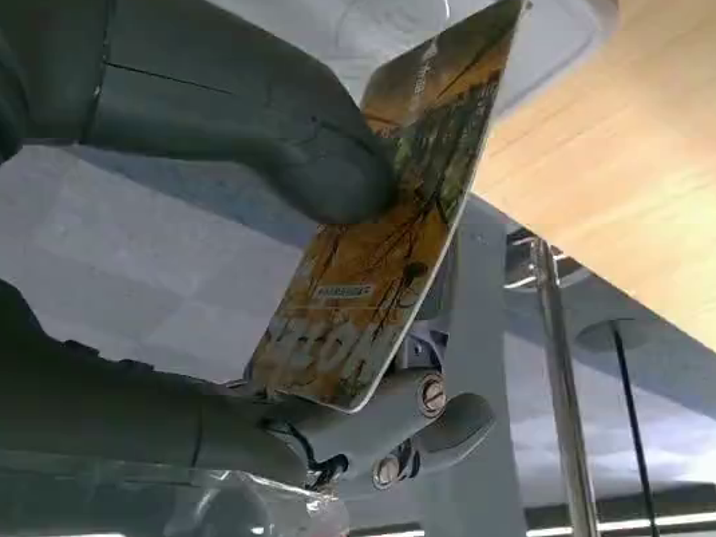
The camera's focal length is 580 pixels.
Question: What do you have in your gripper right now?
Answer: A thin printed card, mostly orange and black

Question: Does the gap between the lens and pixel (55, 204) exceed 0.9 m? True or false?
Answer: true

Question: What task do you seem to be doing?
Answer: I seem to be picking up or moving a card, though the photo doesn't show where it's going.

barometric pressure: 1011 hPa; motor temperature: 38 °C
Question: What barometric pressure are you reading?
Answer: 1011 hPa

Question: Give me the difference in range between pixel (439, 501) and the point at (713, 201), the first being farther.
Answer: It's 0.84 m deeper.

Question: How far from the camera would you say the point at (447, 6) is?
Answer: Maybe 0.15 m.

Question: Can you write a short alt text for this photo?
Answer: Dark robotic fingers near a wooden surface, seen at a tilted angle indoors.

